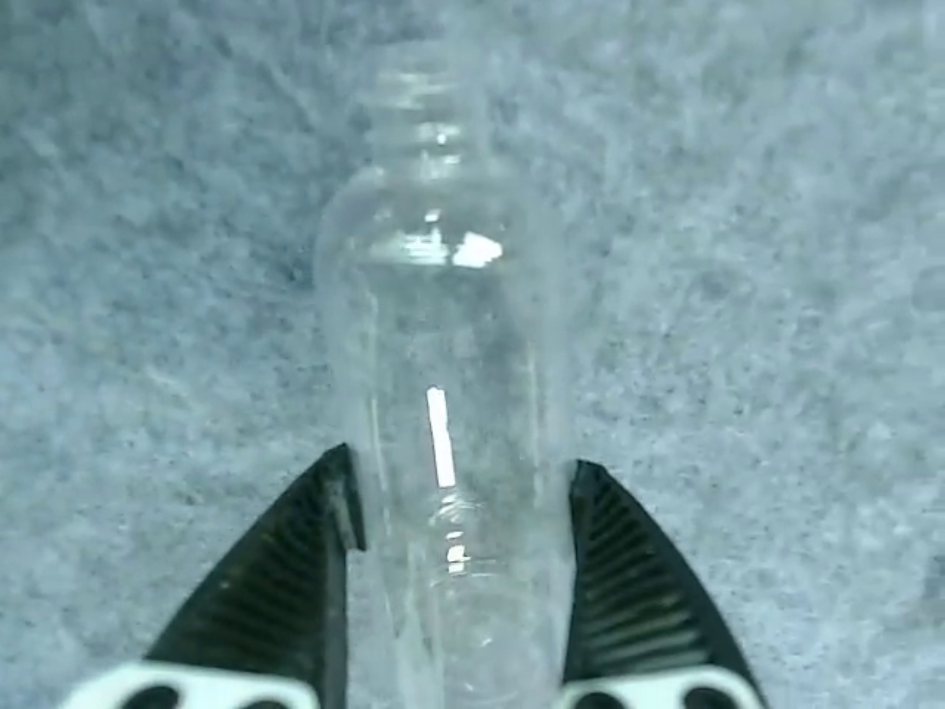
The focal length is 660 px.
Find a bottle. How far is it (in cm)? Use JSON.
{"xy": [440, 288], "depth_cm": 11.8}
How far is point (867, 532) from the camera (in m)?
0.146
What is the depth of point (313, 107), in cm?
11.6
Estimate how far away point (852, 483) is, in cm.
14.2
